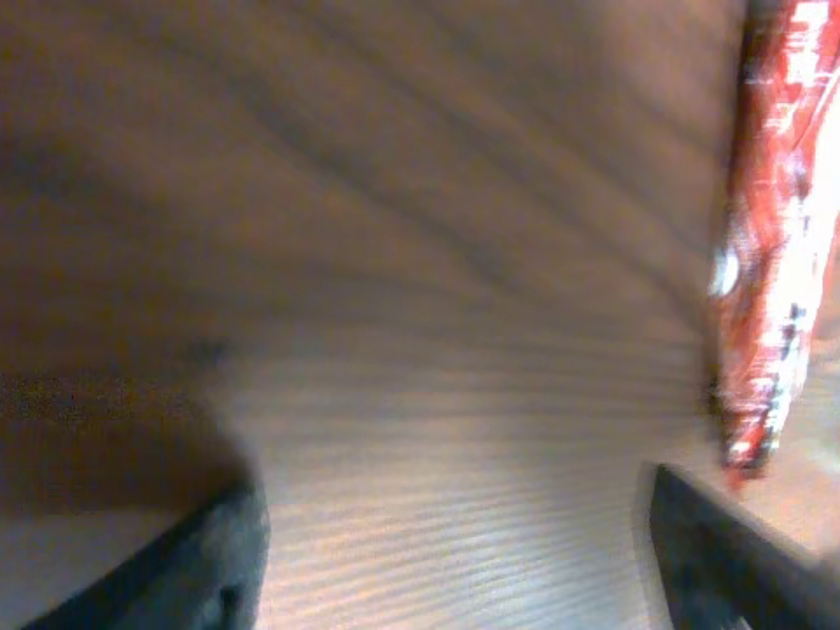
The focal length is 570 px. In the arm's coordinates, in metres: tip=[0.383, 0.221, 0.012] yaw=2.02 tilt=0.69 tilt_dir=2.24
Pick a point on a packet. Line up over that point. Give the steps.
Packet: pixel (791, 210)
Spot straight below the gripper: (366, 465)
Gap right in the image ≈ 0.143 m
Gap up in the image ≈ 0.042 m
Image right, in the arm's axes = (cos(yaw), sin(yaw)) = (cos(2.02), sin(2.02)) = (-0.434, 0.901)
Image up, in the arm's axes = (-sin(yaw), cos(yaw)) = (-0.901, -0.434)
Move = gap right × image right + gap up × image up = 0.143 × (-0.434, 0.901) + 0.042 × (-0.901, -0.434) = (-0.100, 0.111) m
Goal = tip + move = (0.383, 0.221) + (-0.100, 0.111) = (0.283, 0.332) m
Distance to move = √((-0.100)² + 0.111²) = 0.149 m
Lined up before the move (within 0.02 m)? 0.149 ≥ 0.02, so no
